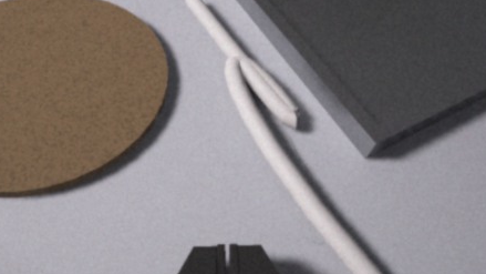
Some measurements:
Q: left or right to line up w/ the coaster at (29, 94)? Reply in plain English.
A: It's left for the coaster.
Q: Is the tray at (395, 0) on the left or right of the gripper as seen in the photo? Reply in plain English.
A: Right, that's it.
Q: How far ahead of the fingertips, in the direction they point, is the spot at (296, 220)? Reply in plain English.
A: About 1.5 cm, forward only.
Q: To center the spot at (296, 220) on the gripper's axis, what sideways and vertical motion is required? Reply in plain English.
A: Just 2.1 cm right and 0.5 cm up.
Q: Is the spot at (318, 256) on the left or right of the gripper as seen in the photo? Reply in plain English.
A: Right for the spot at (318, 256).
